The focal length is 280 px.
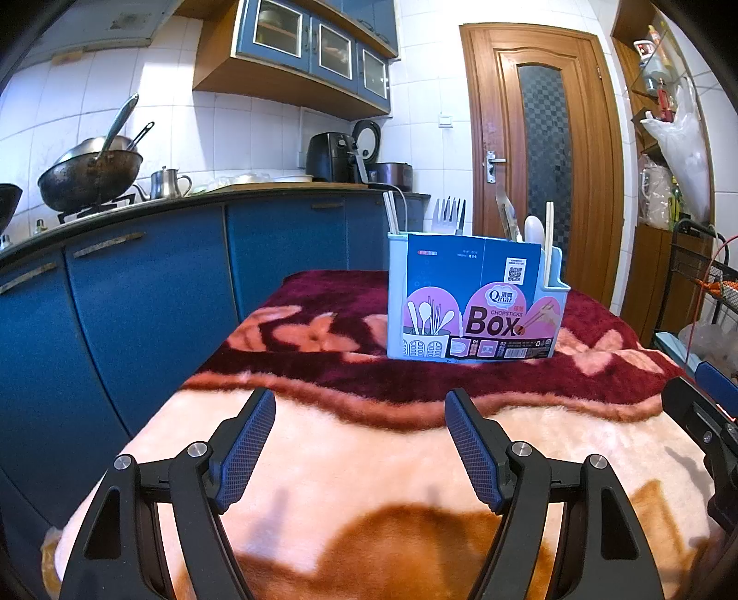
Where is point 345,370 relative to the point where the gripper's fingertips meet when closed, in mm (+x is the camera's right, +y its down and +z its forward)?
(-15, 14, 119)

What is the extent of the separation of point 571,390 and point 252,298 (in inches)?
27.32

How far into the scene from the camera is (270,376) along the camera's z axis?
0.793 ft

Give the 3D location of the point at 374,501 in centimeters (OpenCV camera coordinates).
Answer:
(0.6, 10.0, 13.0)

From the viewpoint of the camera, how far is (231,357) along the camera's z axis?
27.4 cm

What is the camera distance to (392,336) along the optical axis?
0.272 meters

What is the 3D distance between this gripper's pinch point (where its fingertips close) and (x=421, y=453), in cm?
7.0

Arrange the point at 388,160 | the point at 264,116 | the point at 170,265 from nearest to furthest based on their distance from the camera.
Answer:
the point at 170,265
the point at 264,116
the point at 388,160

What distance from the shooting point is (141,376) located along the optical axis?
45.8 centimetres

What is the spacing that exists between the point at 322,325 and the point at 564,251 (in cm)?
144.9

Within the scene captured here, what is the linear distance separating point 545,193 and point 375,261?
981 millimetres

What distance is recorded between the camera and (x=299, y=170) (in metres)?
1.342

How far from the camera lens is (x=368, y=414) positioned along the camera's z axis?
19.5 centimetres

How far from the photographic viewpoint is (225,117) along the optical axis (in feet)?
2.947

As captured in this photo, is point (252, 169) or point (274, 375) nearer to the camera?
point (274, 375)

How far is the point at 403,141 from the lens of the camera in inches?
57.48

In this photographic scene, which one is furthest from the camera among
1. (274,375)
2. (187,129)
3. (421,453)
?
(187,129)

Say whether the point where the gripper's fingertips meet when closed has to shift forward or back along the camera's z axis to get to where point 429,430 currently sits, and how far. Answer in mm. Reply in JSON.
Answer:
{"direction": "forward", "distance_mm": 48}

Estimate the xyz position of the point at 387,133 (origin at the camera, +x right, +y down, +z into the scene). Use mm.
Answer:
(149, -1120, 1489)

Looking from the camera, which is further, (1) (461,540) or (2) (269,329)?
(2) (269,329)

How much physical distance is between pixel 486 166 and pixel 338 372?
148.1 centimetres

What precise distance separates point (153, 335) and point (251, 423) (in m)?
0.554

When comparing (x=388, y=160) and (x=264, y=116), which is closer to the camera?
(x=264, y=116)

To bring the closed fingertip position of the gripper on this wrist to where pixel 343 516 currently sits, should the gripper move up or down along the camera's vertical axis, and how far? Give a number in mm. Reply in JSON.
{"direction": "down", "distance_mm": 70}

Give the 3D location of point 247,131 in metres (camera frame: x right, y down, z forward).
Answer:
(-0.523, -0.835, 1.017)

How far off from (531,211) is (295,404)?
1.512 meters

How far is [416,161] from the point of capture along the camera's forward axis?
147.7cm
